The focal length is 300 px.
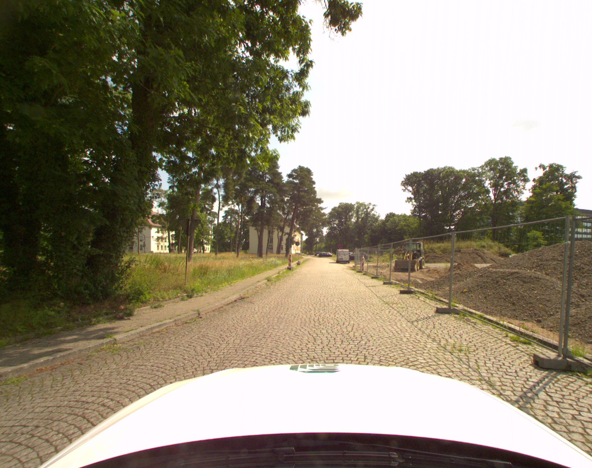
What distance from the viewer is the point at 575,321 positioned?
650cm

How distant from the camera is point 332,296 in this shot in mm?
9830

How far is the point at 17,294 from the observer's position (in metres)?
7.29

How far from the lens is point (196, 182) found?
362 inches

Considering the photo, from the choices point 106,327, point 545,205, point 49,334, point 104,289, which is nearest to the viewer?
point 49,334

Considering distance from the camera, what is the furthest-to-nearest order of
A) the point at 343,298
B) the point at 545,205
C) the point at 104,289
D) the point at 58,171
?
1. the point at 545,205
2. the point at 343,298
3. the point at 104,289
4. the point at 58,171

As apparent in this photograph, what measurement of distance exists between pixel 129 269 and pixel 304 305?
4848 mm

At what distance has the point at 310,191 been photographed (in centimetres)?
5756

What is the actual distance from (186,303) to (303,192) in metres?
50.0

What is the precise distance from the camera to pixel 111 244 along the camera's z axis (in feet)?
26.3

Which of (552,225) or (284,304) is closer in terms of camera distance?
(284,304)

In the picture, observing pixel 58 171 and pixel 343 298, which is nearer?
pixel 58 171

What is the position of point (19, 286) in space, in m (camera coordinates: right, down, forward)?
(-6.32, 1.20, 7.13)

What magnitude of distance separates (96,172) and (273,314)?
513cm

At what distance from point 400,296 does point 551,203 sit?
3331 inches

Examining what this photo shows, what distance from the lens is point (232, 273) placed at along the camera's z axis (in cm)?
1649

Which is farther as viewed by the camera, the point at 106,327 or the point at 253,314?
the point at 253,314

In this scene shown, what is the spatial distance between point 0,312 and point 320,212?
2455 inches

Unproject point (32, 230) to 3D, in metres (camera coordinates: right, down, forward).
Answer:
(-7.20, -0.08, 8.62)

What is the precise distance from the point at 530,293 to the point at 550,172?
78100mm

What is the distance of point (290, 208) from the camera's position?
2763 inches

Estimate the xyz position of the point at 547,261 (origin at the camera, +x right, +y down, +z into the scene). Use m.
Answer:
(8.52, 0.92, 9.71)

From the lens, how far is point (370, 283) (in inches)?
566
